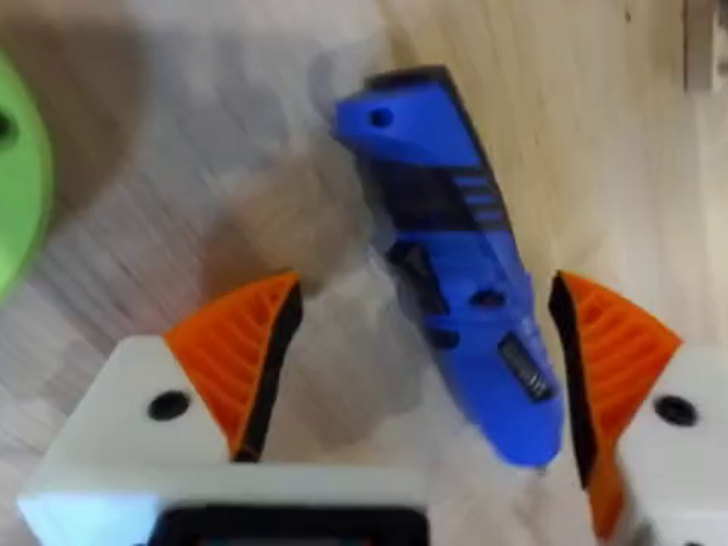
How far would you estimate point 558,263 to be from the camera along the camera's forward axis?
288 mm

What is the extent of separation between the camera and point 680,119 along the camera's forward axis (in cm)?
30.8

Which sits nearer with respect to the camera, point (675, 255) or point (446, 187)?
point (446, 187)

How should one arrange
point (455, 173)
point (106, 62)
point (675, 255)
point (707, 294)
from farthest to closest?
point (707, 294), point (675, 255), point (455, 173), point (106, 62)

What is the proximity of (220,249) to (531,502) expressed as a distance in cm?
26.3

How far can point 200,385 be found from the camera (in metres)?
0.171

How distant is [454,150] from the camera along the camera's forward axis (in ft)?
0.594

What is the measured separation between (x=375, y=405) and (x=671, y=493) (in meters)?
0.146

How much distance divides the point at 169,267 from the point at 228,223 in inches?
0.91

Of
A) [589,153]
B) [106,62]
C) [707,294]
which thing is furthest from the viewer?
[707,294]

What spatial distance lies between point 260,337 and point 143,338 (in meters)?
0.036

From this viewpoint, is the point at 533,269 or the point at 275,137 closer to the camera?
the point at 275,137

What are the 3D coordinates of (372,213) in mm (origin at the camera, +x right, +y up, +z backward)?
(3, 23, -217)

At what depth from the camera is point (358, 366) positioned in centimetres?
23.7

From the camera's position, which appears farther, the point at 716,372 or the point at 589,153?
the point at 589,153

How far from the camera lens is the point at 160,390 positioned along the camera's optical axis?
0.550ft

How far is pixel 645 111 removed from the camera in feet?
0.946

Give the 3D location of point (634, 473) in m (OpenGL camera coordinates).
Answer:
(0.061, -0.046, -0.122)

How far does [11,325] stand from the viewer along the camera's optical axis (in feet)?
0.542

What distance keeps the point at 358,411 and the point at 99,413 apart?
4.42 inches

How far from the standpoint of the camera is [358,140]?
0.176 meters

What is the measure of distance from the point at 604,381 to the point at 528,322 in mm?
69

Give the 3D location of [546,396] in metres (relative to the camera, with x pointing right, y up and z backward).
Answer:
(0.080, -0.054, -0.239)
